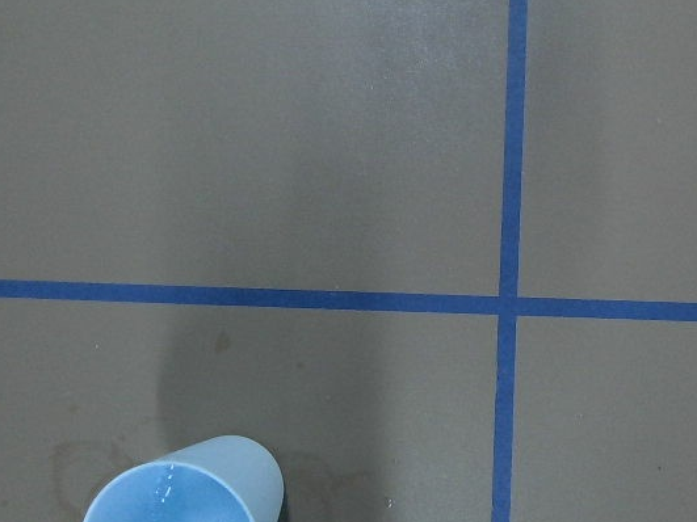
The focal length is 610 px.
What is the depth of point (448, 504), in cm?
32.6
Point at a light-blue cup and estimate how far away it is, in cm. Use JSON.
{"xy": [190, 516], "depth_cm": 32.0}
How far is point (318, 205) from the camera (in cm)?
33.1
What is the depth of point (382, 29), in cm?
33.0
